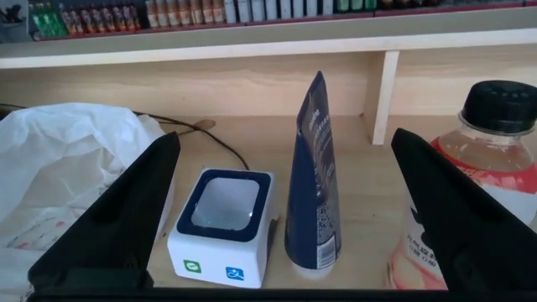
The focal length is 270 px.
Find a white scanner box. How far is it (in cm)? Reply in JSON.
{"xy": [221, 237], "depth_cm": 26.7}
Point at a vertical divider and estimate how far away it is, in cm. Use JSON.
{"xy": [383, 64], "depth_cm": 39.3}
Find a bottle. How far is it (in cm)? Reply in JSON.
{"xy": [483, 148], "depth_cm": 15.0}
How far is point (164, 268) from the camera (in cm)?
31.1
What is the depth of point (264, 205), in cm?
29.4
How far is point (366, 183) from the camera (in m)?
0.400
